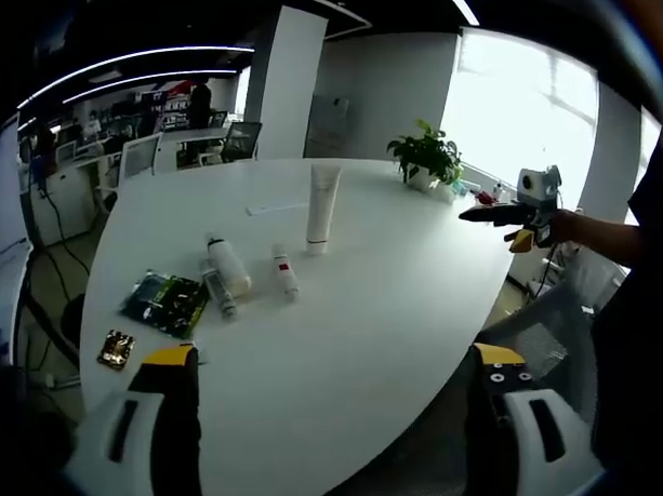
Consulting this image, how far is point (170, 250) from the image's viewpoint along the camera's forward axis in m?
0.405

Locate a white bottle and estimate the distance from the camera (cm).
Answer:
(225, 266), 34.7 cm

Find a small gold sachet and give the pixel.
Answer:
(115,351)

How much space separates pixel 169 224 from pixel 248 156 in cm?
170.9

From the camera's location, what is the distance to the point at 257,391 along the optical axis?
0.738ft

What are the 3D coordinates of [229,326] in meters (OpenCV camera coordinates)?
(-0.148, 0.115, 0.295)

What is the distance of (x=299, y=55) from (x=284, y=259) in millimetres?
3062

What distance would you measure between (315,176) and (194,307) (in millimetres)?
298

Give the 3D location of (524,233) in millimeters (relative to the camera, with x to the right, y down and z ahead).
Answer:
(263, -19, 230)

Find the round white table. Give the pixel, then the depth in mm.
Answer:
(353,333), 324 mm

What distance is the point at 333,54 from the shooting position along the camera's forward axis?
9.278 ft

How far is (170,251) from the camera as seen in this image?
0.403 meters

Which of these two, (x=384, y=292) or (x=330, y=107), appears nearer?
(x=384, y=292)

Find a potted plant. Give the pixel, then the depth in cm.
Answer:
(424,158), 99.5 cm

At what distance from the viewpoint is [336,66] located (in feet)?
9.424

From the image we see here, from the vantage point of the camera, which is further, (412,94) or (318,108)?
(318,108)

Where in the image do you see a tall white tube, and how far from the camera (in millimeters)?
(321, 208), 418 millimeters

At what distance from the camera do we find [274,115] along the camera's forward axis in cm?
250.4

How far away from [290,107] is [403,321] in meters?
3.042

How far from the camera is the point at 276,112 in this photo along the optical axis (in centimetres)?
250.6

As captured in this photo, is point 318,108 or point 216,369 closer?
point 216,369

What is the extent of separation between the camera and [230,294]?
323mm

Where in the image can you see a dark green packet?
(163, 304)
